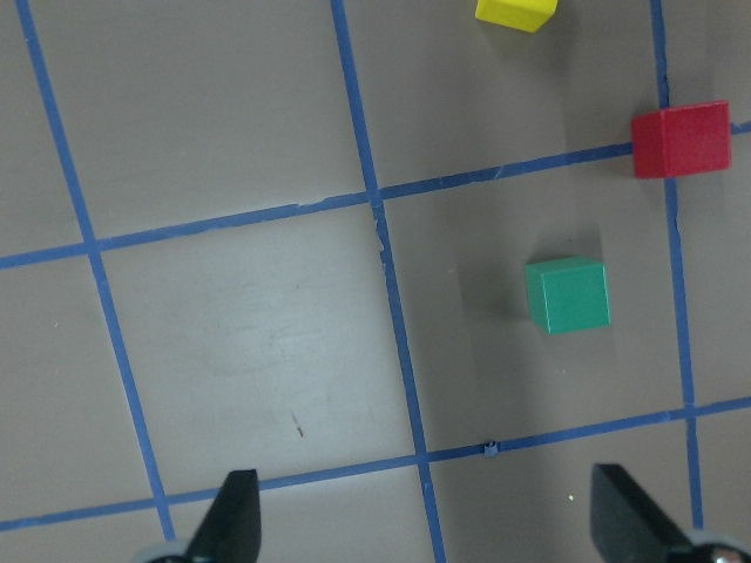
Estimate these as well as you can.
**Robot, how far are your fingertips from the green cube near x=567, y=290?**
About 11.7 in.

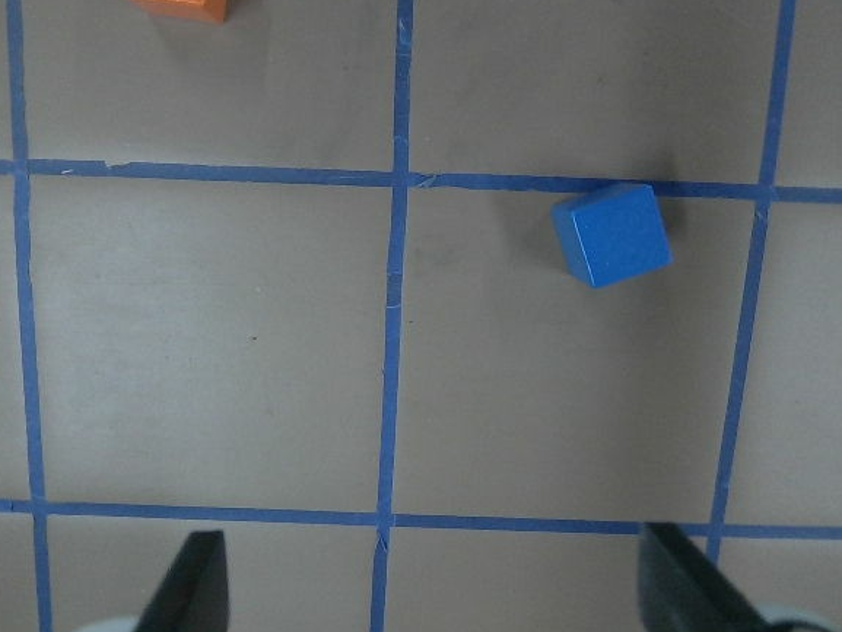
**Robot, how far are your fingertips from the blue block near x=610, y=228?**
About 11.1 in.

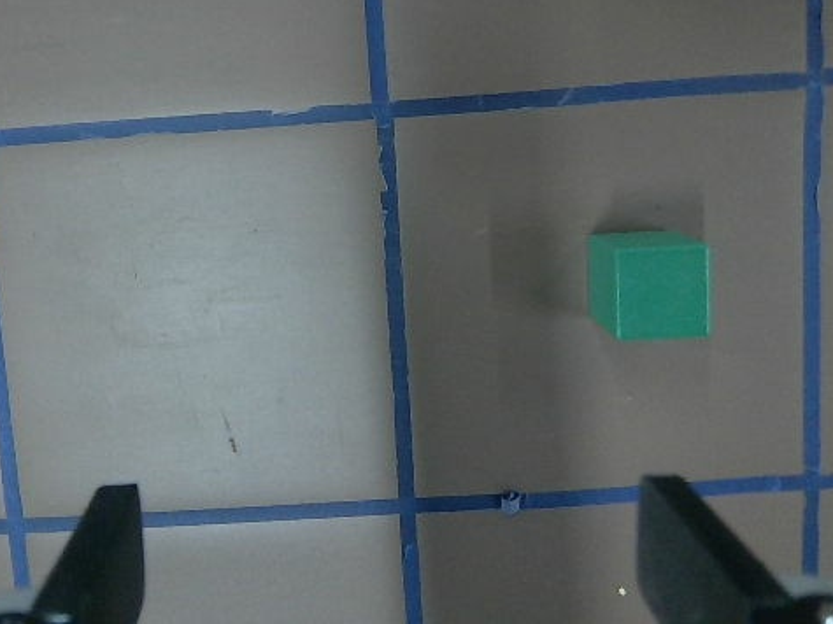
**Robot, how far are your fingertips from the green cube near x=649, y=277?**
About 11.9 in.

